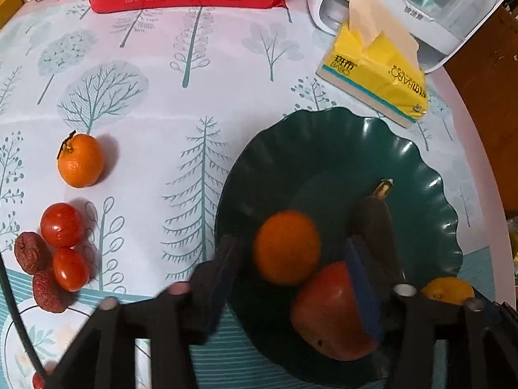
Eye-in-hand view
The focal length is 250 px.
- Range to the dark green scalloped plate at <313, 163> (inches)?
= 8.5
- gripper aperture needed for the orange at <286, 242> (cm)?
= 4.0
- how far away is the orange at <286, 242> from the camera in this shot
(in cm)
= 14.0
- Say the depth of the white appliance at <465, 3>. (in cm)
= 23.5
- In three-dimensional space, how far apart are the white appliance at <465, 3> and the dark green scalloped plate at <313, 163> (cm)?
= 35.1
